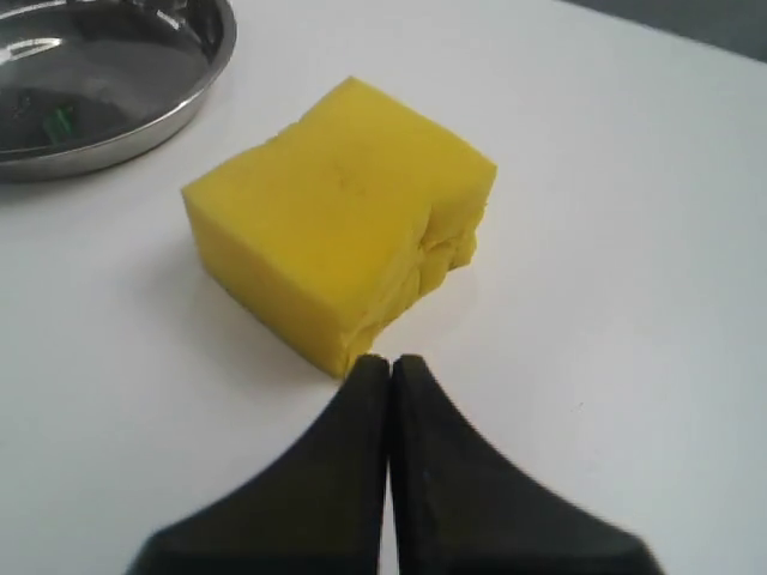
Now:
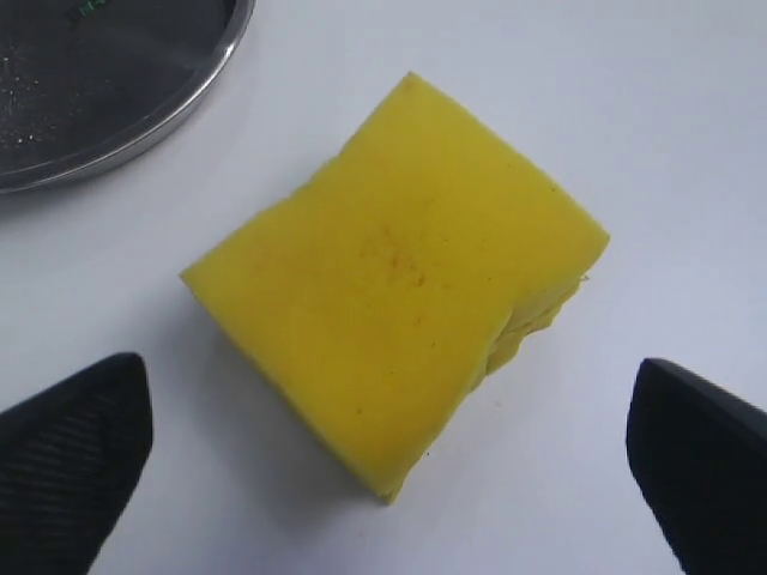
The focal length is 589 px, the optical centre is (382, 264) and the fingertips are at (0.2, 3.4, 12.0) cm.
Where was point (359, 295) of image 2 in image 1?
[317, 200]
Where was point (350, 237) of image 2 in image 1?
[309, 167]
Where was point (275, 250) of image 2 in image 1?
[254, 174]
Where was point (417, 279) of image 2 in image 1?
[359, 191]
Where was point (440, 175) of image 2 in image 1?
[374, 132]
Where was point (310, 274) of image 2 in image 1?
[281, 188]
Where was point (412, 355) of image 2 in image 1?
[358, 232]
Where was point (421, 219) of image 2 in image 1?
[361, 157]
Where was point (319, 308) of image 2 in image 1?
[287, 207]
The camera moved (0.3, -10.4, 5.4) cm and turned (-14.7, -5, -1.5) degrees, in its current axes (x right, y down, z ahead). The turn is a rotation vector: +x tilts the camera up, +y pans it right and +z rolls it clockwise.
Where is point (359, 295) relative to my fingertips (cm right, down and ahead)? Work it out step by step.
In image 1: (317, 200)
Lens distortion: small
With the camera's turn undone = (317, 200) rotated by (14.7, 5, 1.5) degrees = (370, 39)
Disparity in y = 39 − 295 = -256 px
Pixels from centre = 39 − 264 = -225 px
Depth = (focal length × move down − pixels from centre × move ahead) / disparity = (589 × (-10.4) − (-225) × 5.4) / (-256) = (-6125.6 − (-1215)) / (-256) = -4910.6 / (-256) = 19.2 cm
Right of the camera = (x − centre x) × depth / focal length = (359 − 382) × 19.2 / 589 = -0.7 cm
Down from the camera = (y − centre y) × depth / focal length = (295 − 264) × 19.2 / 589 = 1.0 cm
From the fingertips = (right, down, depth) − fingertips = (-0.7, 1.0, 19.2) − (0.2, 3.4, 12.0) = (-0.9, -2.4, 7.2) cm
Between the fingers? no
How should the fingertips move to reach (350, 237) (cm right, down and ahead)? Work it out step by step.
In image 1: (309, 167)
Lens distortion: small
With the camera's turn undone = (309, 167) rotated by (14.7, 5, 1.5) degrees = (362, 1)
Disparity in y = 1 − 237 = -236 px
Pixels from centre = 1 − 264 = -263 px
Depth = (focal length × move down − pixels from centre × move ahead) / disparity = (589 × (-10.4) − (-263) × 5.4) / (-236) = (-6125.6 − (-1420.2)) / (-236) = -4705.4 / (-236) = 19.9 cm
Right of the camera = (x − centre x) × depth / focal length = (350 − 382) × 19.9 / 589 = -1.1 cm
Down from the camera = (y − centre y) × depth / focal length = (237 − 264) × 19.9 / 589 = -0.9 cm
From the fingertips = (right, down, depth) − fingertips = (-1.1, -0.9, 19.9) − (0.2, 3.4, 12.0) = (-1.3, -4.3, 7.9) cm
Between the fingers? no
